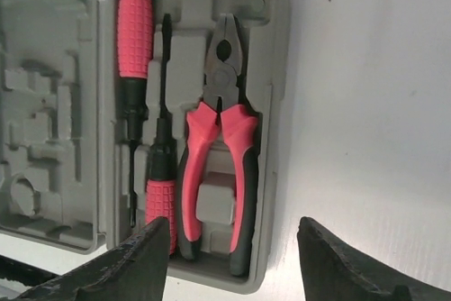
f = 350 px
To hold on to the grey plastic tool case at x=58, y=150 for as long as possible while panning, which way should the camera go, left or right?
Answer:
left
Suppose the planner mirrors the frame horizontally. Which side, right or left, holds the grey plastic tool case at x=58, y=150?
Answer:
right
